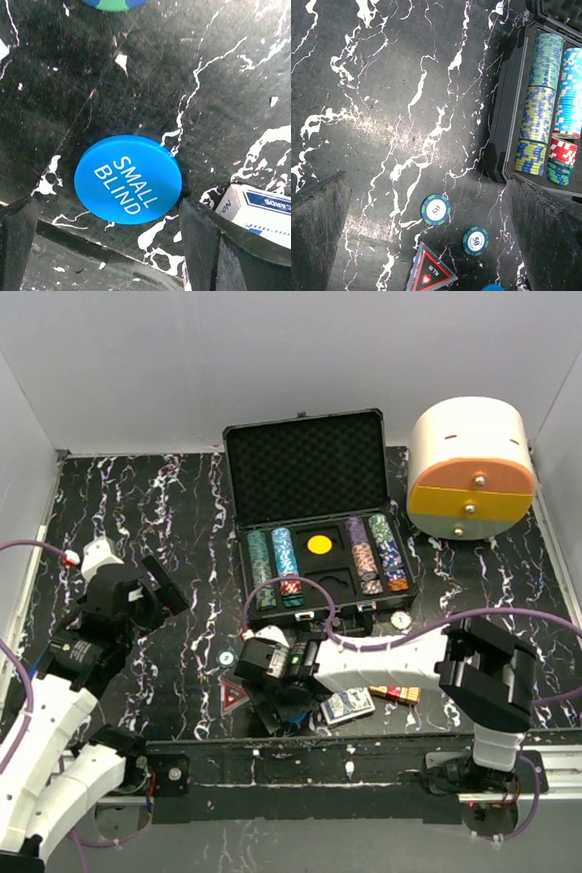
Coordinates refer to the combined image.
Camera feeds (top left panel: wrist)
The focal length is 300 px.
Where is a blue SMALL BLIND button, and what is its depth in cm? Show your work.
Position in the image: (128, 179)
Endpoints: (75, 171), (181, 188)
Span in the image = √((181 − 75)² + (188 − 171)²) = 107 px
Physical span ≈ 5.0 cm
Depth = focal length × physical span ÷ span in the image = 300 × 5.0 ÷ 107 = 14.0 cm
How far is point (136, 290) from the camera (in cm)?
20.7
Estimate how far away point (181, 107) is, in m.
0.121
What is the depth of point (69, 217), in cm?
16.2
